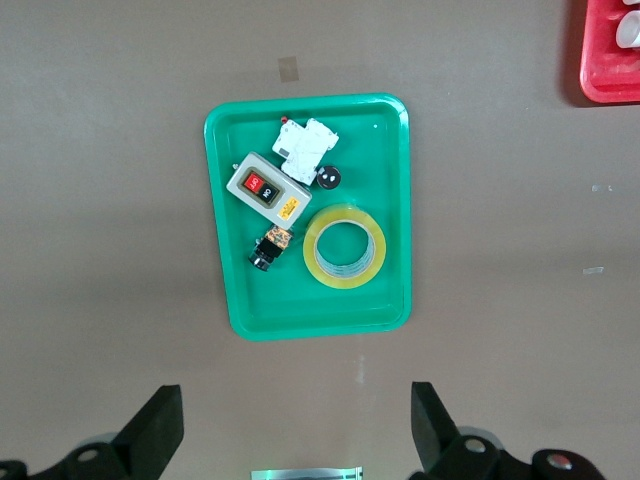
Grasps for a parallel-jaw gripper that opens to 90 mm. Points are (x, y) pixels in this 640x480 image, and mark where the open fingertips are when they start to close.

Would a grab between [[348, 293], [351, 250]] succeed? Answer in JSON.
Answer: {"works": true}

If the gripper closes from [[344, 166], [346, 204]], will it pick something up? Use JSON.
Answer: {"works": false, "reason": "finger_hits_object"}

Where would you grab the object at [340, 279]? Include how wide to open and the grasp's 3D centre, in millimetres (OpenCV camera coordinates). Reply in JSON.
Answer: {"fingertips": [[298, 258], [327, 248]], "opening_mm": 42, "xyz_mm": [-14, 13, 545]}

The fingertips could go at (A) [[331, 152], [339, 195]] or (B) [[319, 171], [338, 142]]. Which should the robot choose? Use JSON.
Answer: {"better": "A", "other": "finger_hits_object"}

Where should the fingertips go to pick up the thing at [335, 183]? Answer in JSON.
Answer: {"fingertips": [[329, 147], [329, 202]]}

